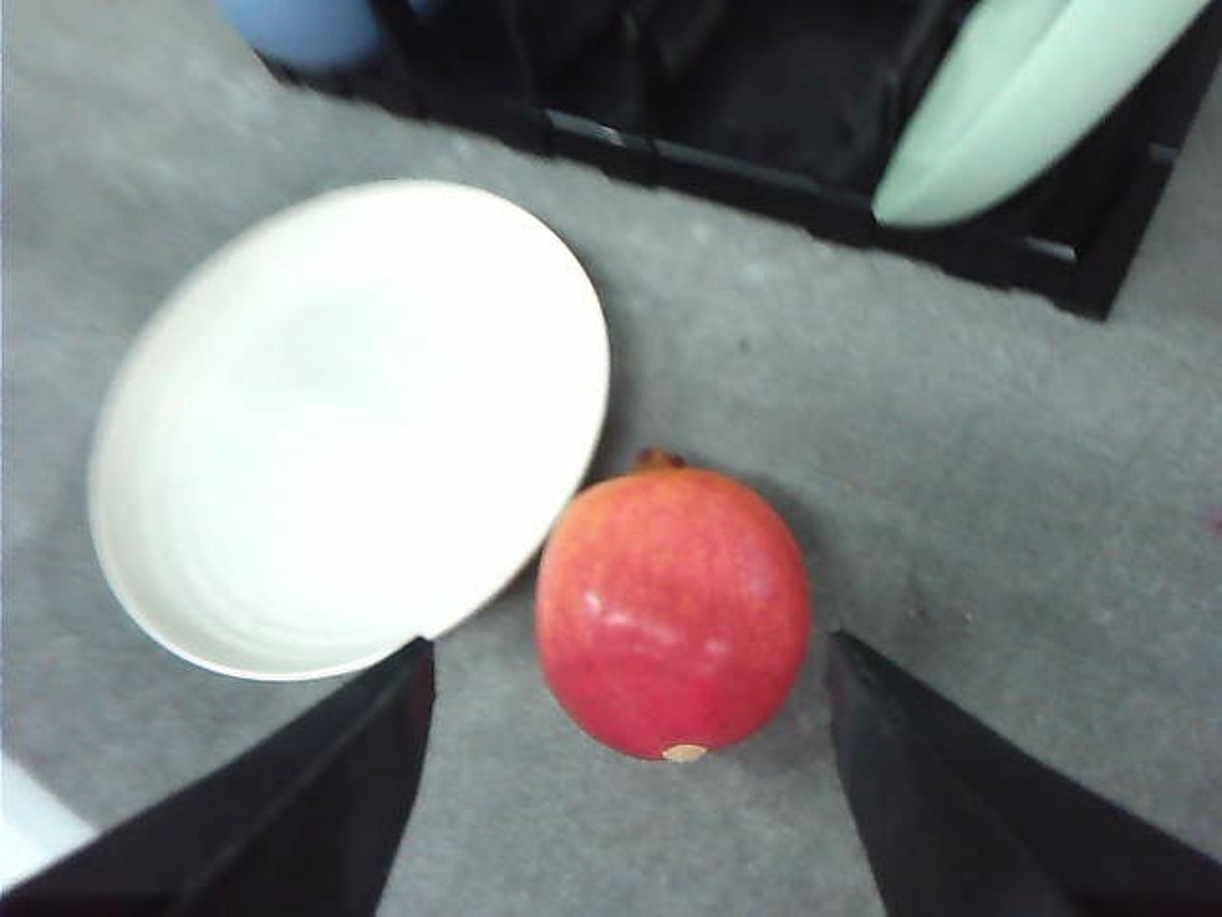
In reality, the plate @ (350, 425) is 7.9 in wide.
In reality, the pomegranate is 2.9 in wide.
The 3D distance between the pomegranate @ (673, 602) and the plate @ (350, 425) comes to 7.3 in.
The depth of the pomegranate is 8.3 in.
